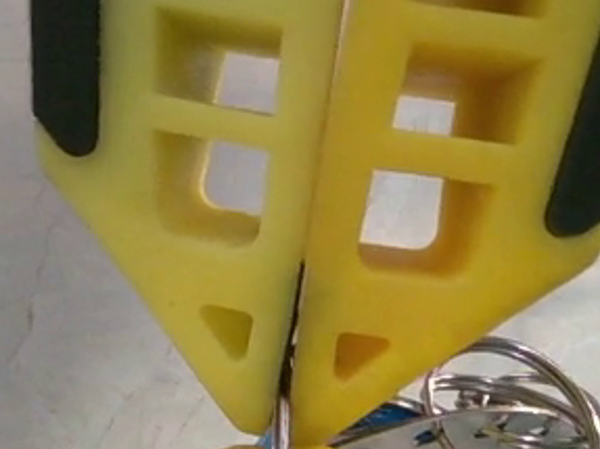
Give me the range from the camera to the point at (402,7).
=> around 6.3 cm
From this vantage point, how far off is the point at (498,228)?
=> around 7.1 cm
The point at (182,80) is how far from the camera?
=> around 7.3 cm
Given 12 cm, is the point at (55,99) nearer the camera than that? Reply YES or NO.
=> YES
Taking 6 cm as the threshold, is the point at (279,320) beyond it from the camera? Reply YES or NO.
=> YES
